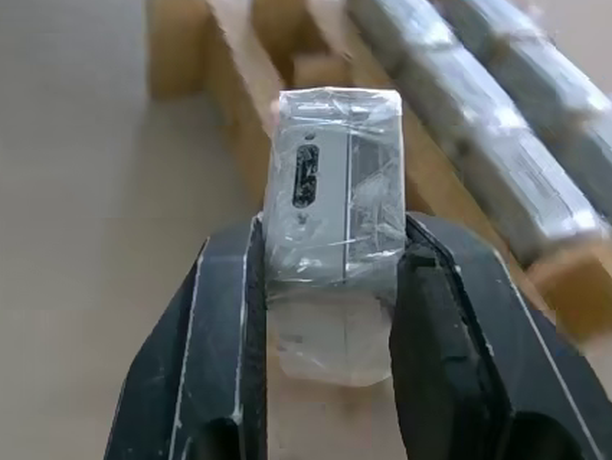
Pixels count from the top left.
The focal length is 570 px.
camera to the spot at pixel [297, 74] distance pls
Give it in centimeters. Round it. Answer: About 21cm
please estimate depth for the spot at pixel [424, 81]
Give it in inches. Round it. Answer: About 8in
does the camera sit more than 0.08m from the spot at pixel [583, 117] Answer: Yes
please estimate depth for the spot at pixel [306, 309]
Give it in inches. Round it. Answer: About 4in
